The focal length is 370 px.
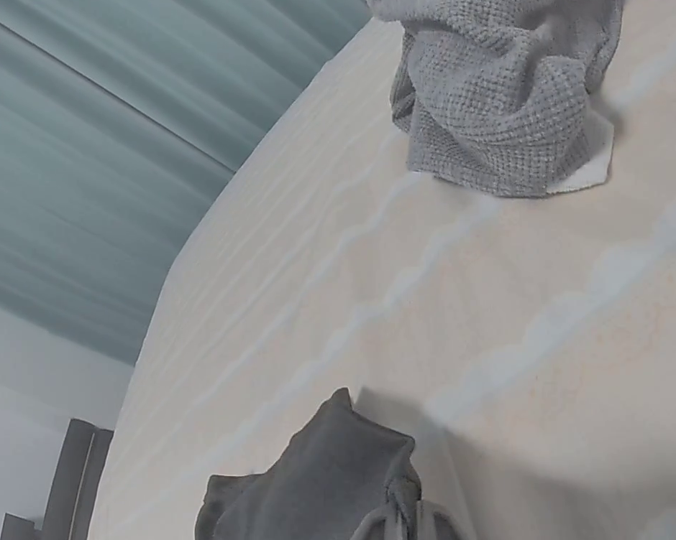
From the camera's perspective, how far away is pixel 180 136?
1.395 meters

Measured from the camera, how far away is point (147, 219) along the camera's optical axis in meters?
1.653

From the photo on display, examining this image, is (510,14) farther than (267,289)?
No

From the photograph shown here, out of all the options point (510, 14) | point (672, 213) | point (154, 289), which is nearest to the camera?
point (672, 213)

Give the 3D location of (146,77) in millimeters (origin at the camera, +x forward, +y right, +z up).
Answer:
(1245, -708, 702)

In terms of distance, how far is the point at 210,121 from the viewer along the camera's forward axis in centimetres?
136.2

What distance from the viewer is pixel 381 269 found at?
0.215 m

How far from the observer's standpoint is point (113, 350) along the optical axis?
2.324 m

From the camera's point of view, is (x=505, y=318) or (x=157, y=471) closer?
(x=505, y=318)

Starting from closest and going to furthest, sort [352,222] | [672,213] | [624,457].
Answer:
1. [624,457]
2. [672,213]
3. [352,222]

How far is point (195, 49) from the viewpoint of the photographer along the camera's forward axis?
1191 millimetres

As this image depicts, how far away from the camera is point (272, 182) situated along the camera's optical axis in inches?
23.82

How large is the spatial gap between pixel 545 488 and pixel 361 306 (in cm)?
14.1

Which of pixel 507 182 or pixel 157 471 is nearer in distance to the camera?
pixel 507 182

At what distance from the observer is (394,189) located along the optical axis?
0.252 m

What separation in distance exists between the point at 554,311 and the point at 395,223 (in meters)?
0.127

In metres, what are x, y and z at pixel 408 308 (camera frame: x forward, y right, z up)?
(0.179, 0.034, -0.018)

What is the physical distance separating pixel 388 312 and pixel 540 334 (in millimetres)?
87

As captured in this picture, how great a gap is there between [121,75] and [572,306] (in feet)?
5.258

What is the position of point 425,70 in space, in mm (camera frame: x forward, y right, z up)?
(158, 37, 92)

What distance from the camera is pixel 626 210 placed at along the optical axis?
0.357 feet

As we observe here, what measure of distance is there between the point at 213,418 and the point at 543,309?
308mm

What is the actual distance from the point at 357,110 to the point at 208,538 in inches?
17.42
